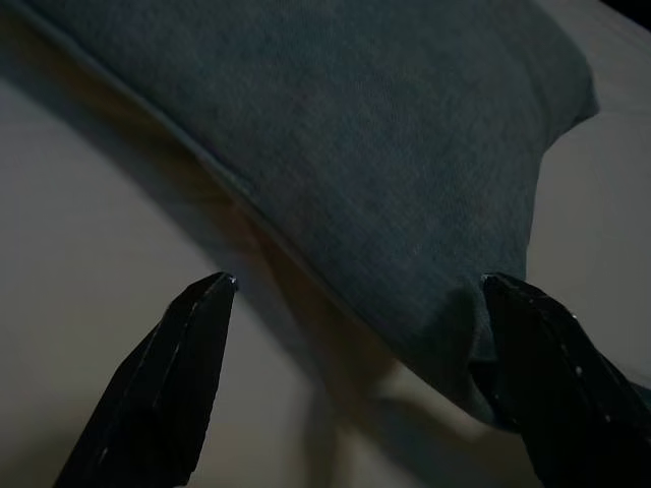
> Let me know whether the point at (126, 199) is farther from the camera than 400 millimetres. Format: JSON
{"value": false}
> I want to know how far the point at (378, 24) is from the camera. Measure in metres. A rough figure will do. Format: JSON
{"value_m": 0.17}
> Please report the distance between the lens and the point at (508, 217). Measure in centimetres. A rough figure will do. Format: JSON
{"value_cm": 15}
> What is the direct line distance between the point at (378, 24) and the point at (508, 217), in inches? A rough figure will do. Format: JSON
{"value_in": 4}
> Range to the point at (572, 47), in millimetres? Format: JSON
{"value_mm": 263}
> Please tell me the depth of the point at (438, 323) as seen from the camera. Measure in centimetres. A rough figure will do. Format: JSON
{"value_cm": 12}
